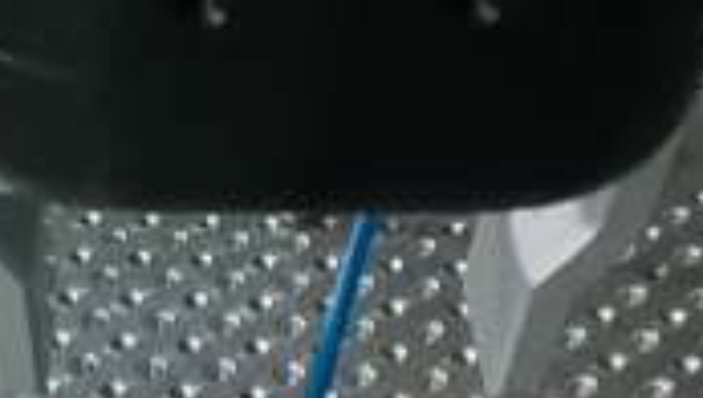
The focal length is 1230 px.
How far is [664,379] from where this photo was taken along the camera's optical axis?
0.360 m

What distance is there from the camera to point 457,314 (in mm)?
382

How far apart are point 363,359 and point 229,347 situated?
0.039 m

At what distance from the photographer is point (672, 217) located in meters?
0.426

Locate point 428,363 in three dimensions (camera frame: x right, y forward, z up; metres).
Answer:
(0.022, 0.361, -0.048)

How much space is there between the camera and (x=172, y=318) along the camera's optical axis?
37.4cm

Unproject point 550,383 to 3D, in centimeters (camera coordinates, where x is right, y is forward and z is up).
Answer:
(5.5, 35.6, -5.2)

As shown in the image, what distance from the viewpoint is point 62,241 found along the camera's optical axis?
0.400 meters

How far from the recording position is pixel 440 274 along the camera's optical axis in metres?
0.393

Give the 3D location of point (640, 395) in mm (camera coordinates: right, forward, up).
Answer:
(79, 354, -55)

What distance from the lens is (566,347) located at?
37.0cm

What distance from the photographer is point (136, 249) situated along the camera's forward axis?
39.7 centimetres

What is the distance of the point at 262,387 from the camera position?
350mm
